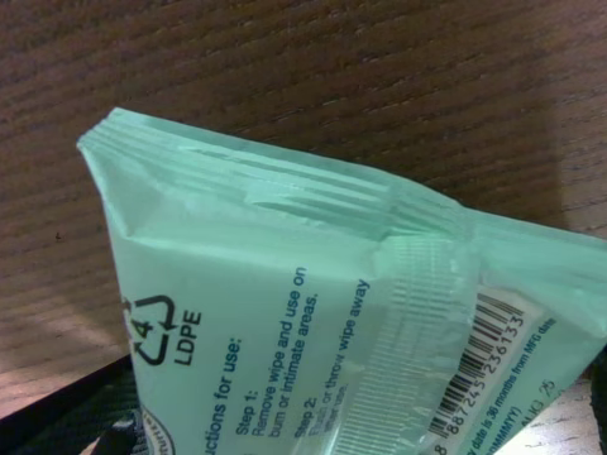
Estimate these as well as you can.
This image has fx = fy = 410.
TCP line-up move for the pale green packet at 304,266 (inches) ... 0.3 left; 1.7 up
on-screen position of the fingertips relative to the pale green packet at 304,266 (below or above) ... below
